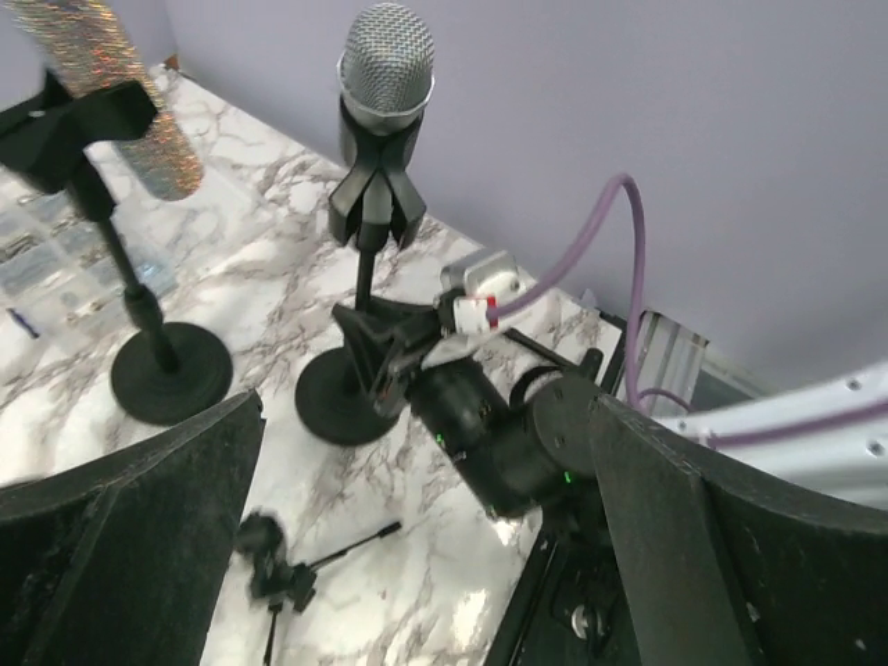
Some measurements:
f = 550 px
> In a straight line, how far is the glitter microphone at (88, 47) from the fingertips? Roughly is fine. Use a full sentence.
Measured at the fingertips, my distance to the glitter microphone at (88, 47) is 10in.
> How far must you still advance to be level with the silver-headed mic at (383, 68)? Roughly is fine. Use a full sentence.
The forward offset of the silver-headed mic at (383, 68) from the gripper's fingertips along the gripper's axis is 8in.
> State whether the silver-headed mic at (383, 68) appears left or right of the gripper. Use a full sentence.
Aligning the TCP with the silver-headed mic at (383, 68) requires a shift to the left.
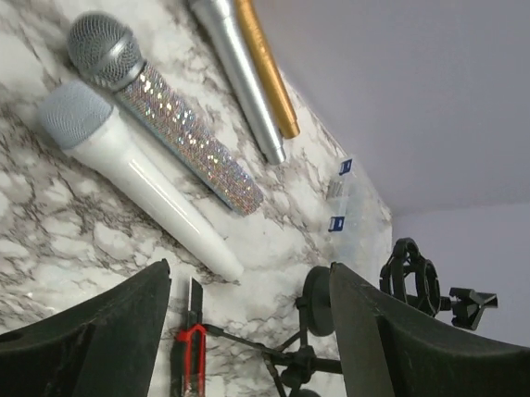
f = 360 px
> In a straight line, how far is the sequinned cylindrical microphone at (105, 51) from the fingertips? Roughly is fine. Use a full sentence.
Measured at the fingertips, my distance to the sequinned cylindrical microphone at (105, 51) is 8in.
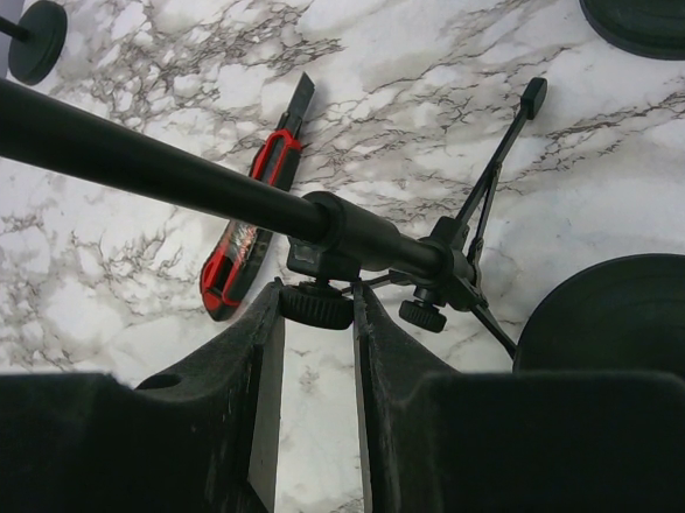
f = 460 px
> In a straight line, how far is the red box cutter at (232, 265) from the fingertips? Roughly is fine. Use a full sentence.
Measured at the fingertips, my distance to the red box cutter at (232, 265) is 8in.
